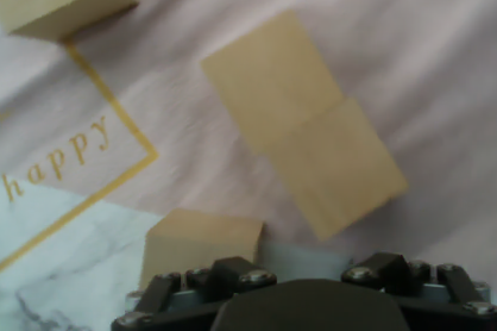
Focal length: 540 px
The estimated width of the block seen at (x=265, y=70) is 5.8 centimeters.
